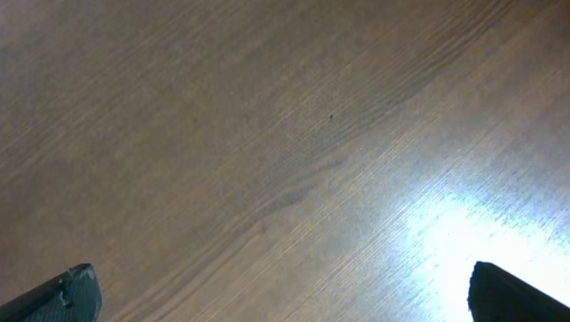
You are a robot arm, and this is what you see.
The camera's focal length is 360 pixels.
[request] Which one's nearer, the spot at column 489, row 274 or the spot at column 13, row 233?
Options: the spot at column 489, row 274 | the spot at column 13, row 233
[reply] the spot at column 489, row 274
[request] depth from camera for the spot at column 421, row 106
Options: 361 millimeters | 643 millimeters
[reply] 361 millimeters
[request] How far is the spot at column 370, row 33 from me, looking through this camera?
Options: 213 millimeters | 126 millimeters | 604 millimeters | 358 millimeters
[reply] 358 millimeters
